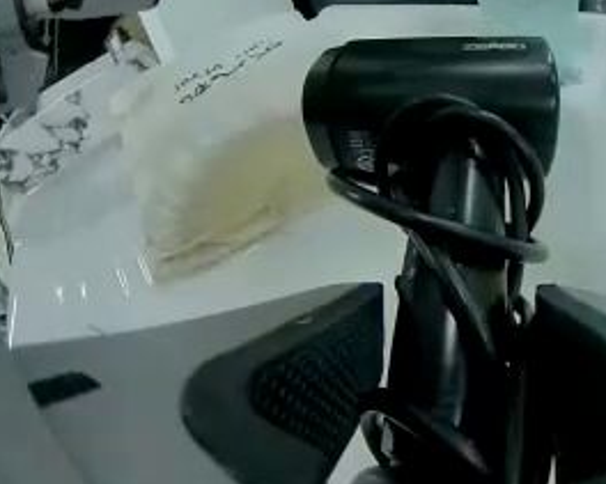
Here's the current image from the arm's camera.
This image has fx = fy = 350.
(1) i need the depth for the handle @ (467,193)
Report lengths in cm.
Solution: Maybe 10 centimetres.
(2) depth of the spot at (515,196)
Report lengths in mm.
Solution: About 96 millimetres from the camera.
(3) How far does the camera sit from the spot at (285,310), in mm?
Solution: 102 millimetres.
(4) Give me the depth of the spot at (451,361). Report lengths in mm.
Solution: 97 millimetres or so.
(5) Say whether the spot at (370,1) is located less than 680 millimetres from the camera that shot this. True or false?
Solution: true
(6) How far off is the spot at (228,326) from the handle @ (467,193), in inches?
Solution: ~3 inches
